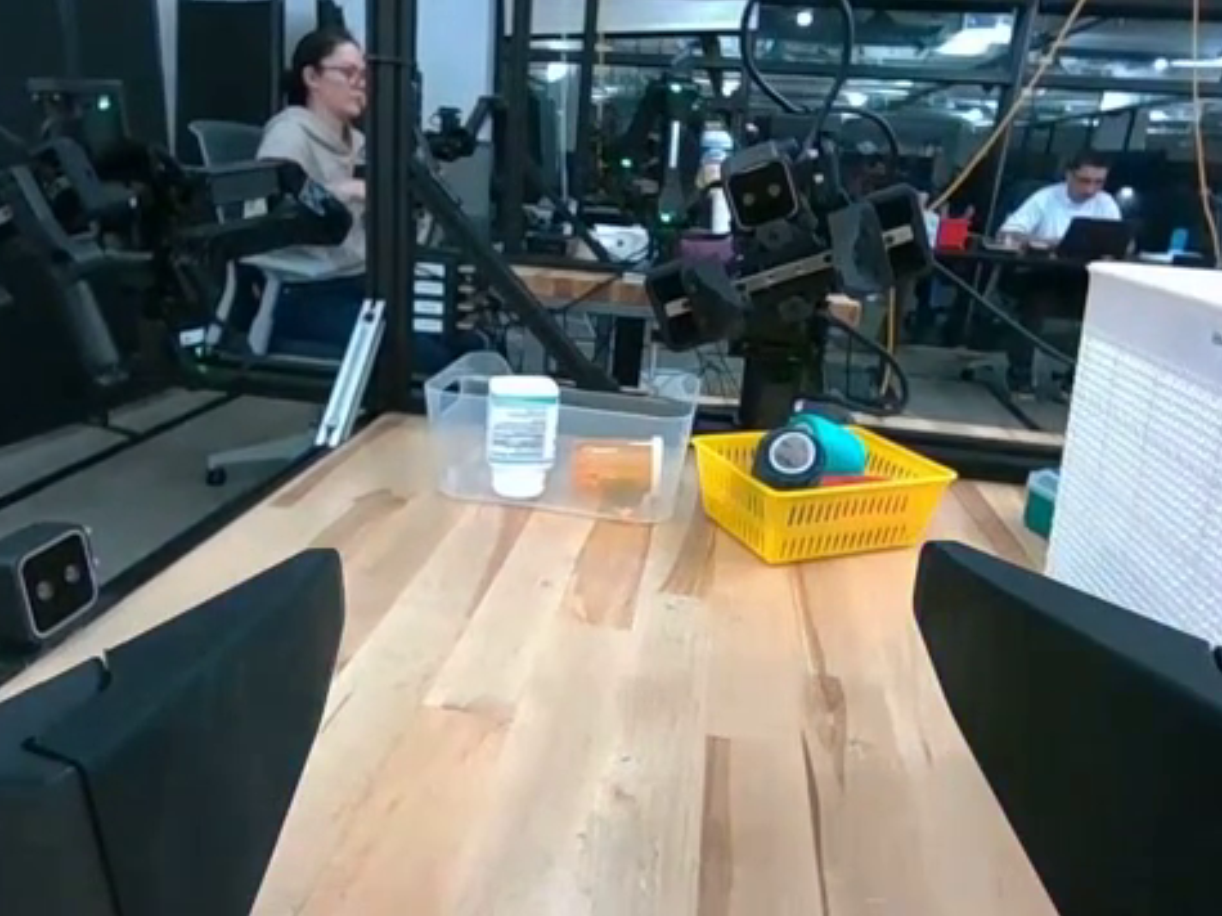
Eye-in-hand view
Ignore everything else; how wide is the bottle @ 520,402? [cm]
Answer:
The bottle @ 520,402: about 4.7cm.
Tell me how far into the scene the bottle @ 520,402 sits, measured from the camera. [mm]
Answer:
583mm from the camera.
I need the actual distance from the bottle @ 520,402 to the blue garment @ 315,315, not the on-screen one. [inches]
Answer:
Around 80.5in, point to point.
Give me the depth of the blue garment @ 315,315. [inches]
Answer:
Roughly 96.9in from the viewpoint.
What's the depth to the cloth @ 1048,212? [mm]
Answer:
It's about 3606mm away.
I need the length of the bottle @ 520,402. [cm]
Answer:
Approximately 8.7cm.
